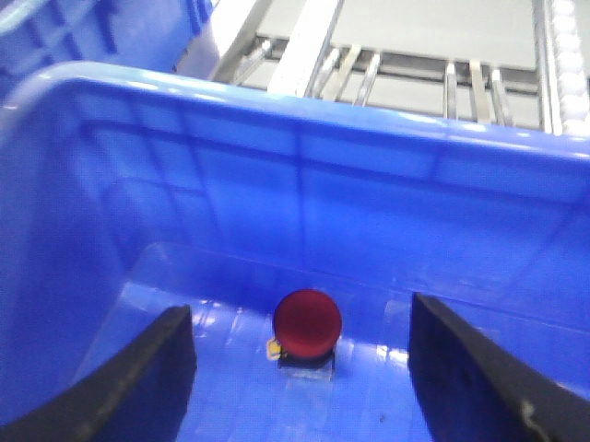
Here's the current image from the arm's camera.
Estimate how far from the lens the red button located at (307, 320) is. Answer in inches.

9.4 inches, roughly.

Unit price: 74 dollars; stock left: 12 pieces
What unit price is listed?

74 dollars

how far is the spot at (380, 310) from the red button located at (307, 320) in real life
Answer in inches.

Looks like 3.6 inches.

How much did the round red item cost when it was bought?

The photo doesn't show what the round red item cost, so I can't tell.

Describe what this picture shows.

A small item with a round dark red top sits inside a blue bin, with two dark gripper fingertips at the lower edge and metal bars behind the bin.

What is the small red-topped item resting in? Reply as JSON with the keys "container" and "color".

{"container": "bin", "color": "blue"}

